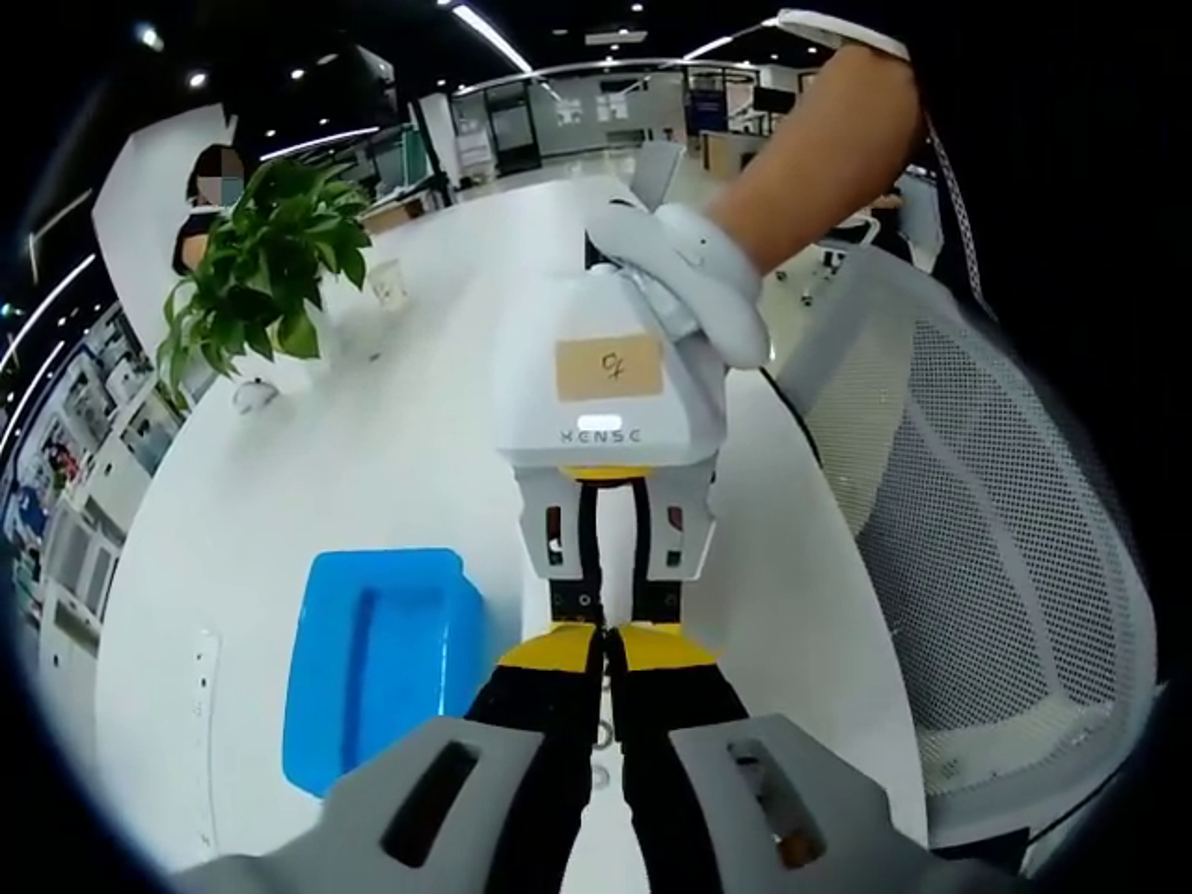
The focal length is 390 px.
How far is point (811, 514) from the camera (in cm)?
25.1
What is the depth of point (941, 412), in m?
0.207
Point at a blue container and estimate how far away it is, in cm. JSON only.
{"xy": [386, 656], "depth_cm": 21.2}
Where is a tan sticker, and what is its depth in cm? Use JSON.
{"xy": [593, 367], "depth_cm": 9.1}
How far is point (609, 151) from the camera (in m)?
4.709
